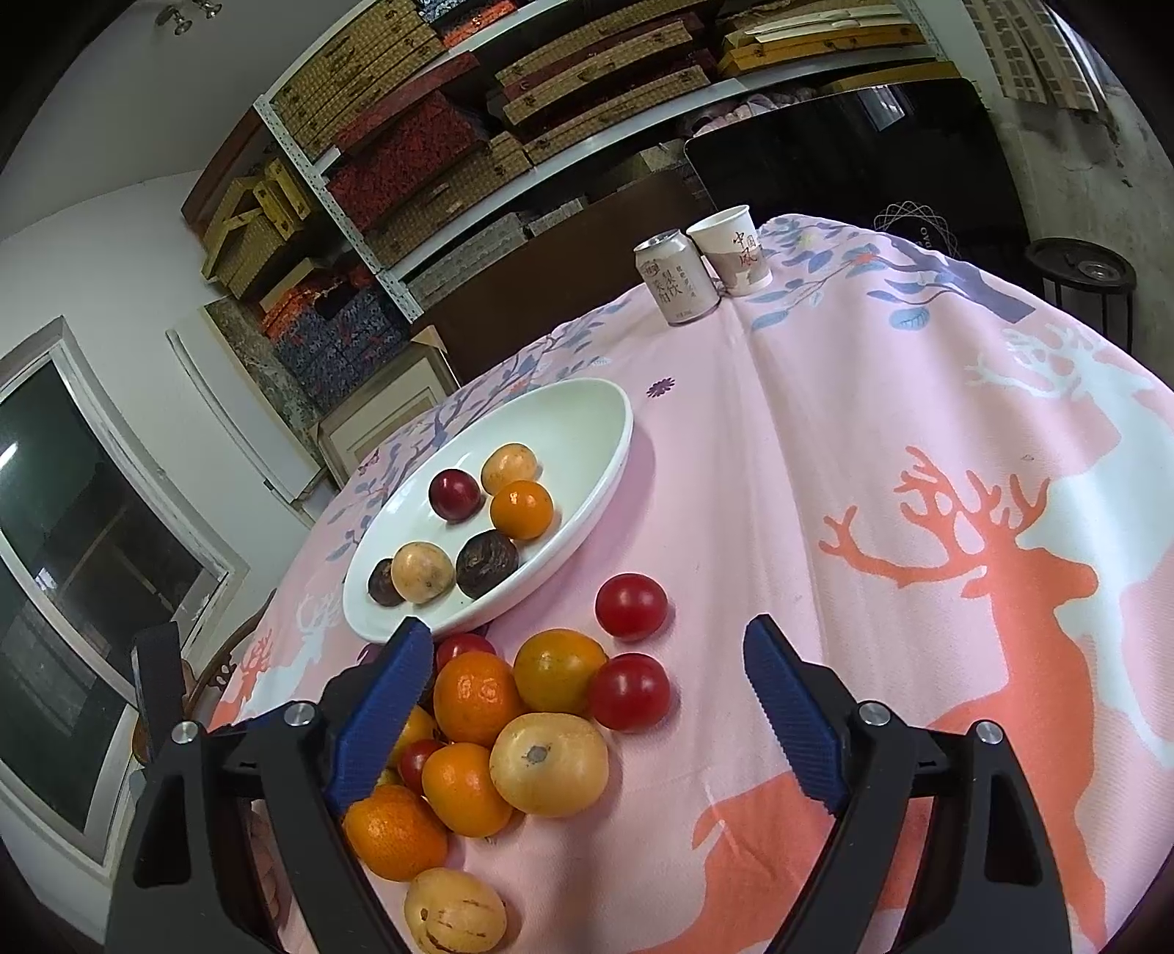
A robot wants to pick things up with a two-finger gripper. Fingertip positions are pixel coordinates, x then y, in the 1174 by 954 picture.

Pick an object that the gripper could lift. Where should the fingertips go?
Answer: [[590, 624], [695, 608]]

